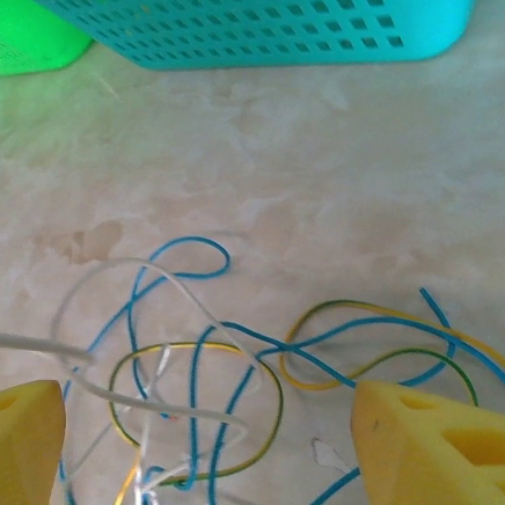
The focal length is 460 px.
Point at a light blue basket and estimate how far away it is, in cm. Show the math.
Position in the image: (168, 7)
Edges: (51, 9), (470, 9)
Apparent span = 470 - 51 = 419 px
Real span ≈ 19.9 cm
Depth = focal length * real span / apparent span = 460 * 19.9 / 419 = 21.8 cm
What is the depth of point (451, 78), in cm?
18.2
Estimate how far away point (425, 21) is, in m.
0.17
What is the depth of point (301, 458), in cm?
14.7
